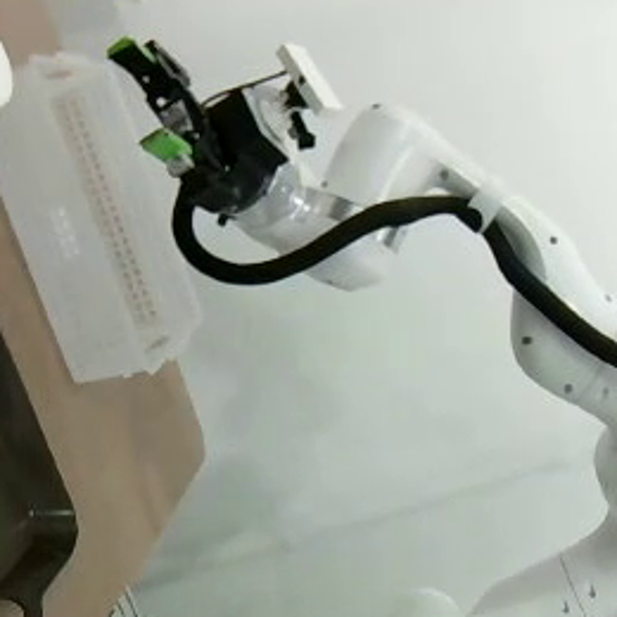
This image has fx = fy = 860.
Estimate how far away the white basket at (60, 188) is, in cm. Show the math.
Physical size ≈ 28.5 cm
Edge pixels: (34, 57), (155, 369)
Size in the image = √((155 − 34)² + (369 − 57)²) = 335 px
Distance from the camera = focal length × physical size ÷ size in the image = 860 × 28.5 ÷ 335 = 73.2 cm
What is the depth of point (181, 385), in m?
1.014
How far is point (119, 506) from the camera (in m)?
0.773
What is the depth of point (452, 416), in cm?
177.1
